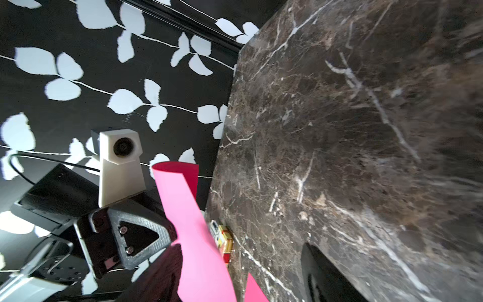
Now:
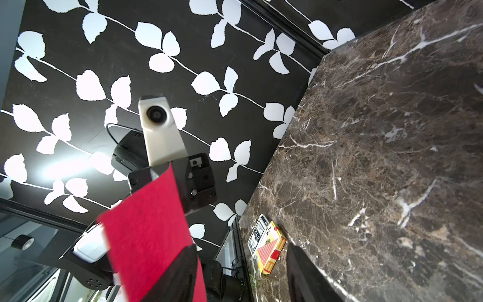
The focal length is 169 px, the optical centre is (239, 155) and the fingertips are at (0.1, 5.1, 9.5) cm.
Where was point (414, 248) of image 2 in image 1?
[308, 219]
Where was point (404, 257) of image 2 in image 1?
[304, 230]
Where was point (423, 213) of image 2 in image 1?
[310, 185]
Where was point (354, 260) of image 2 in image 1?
[275, 244]
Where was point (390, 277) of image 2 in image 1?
[297, 252]
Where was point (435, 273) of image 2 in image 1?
[322, 238]
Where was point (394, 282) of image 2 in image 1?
[300, 256]
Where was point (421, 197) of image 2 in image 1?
[308, 170]
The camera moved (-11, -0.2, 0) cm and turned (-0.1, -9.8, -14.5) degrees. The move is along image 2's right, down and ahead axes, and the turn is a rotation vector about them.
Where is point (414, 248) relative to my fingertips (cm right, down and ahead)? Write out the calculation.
In image 1: (308, 219)
Lens distortion: small
With the camera's turn undone = (308, 219) rotated by (0.1, 9.8, 14.5) degrees = (324, 244)
Parallax in x = 324 − 414 = -90 px
Pixels from centre = 324 − 239 = 85 px
Depth = (focal length × move right − pixels from centre × move ahead) ÷ parallax = (169 × (-11) − 85 × 0) ÷ (-90) = (-1859 − 0) ÷ (-90) = -1859 ÷ (-90) = 20.7 cm
Right of the camera ≈ 21.5 cm
Down from the camera ≈ 10.6 cm
From the fingertips = (right, down, depth) − fingertips = (21.5, 10.6, 20.7) − (0.1, 5.1, 9.5) = (21.4, 5.5, 11.2) cm
Would closing now pinch that exact spot? no
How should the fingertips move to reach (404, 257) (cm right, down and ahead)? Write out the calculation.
In image 1: (304, 230)
Lens distortion: small
With the camera's turn undone = (304, 230) rotated by (0.1, 9.8, 14.5) degrees = (316, 254)
Parallax in x = 316 − 404 = -88 px
Pixels from centre = 316 − 239 = 77 px
Depth = (focal length × move right − pixels from centre × move ahead) ÷ parallax = (169 × (-11) − 77 × 0) ÷ (-88) = (-1859 − 0) ÷ (-88) = -1859 ÷ (-88) = 21.1 cm
Right of the camera ≈ 20.8 cm
Down from the camera ≈ 11.9 cm
From the fingertips = (right, down, depth) − fingertips = (20.8, 11.9, 21.1) − (0.1, 5.1, 9.5) = (20.7, 6.8, 11.6) cm
Would closing now pinch that exact spot? no
